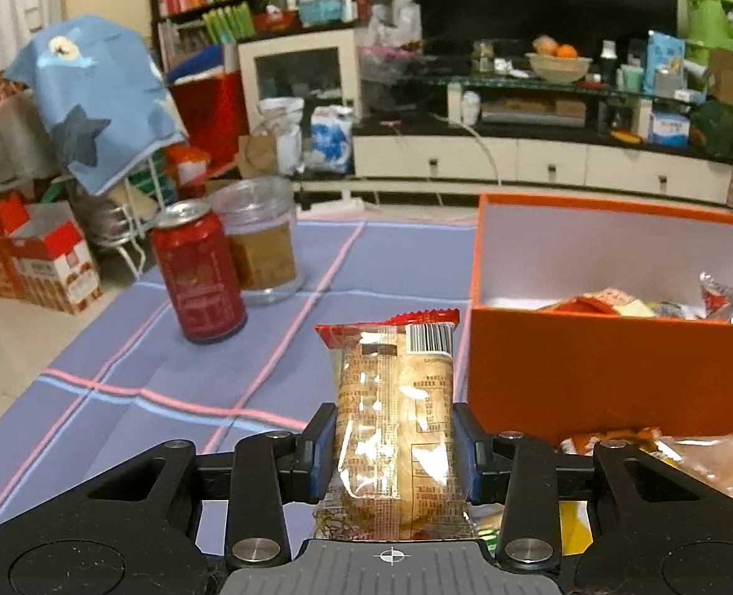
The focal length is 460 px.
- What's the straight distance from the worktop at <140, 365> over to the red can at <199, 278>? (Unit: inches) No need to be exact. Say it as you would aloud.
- Four inches
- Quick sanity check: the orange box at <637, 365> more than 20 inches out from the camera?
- No
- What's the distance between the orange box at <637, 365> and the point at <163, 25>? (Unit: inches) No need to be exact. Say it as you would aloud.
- Ninety-five inches
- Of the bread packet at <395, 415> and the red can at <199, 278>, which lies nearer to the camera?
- The bread packet
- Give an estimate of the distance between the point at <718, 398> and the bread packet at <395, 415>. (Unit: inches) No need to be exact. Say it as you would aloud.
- Eight inches
